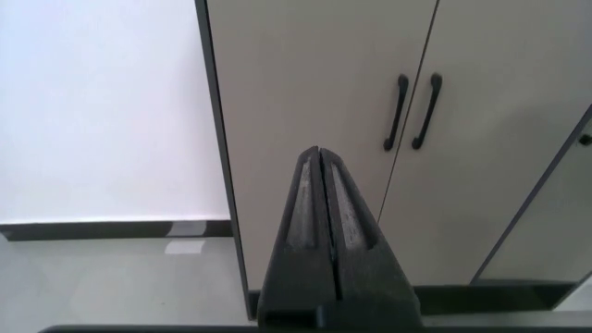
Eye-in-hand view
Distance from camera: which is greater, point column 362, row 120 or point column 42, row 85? point column 42, row 85
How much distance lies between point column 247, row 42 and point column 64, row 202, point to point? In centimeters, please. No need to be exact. 65
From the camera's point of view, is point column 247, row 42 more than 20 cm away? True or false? true
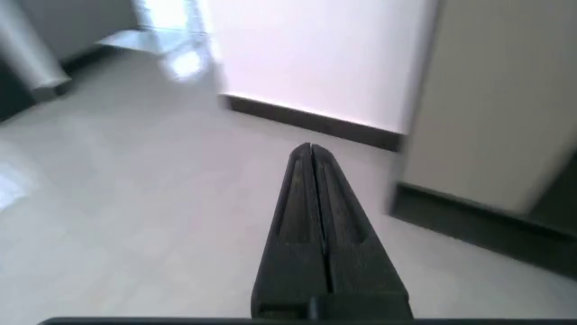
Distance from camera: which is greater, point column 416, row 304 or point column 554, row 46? point column 416, row 304
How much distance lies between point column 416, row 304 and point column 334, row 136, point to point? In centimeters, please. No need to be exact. 41
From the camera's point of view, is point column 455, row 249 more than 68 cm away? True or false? false
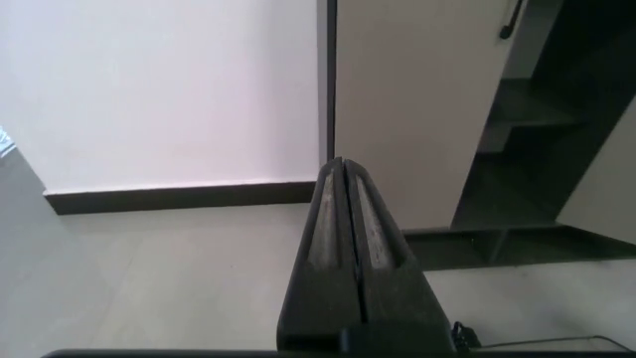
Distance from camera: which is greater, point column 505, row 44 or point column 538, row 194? point column 538, row 194
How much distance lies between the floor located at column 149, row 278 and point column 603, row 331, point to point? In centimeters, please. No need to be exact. 70
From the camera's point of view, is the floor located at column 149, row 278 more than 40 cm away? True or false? true
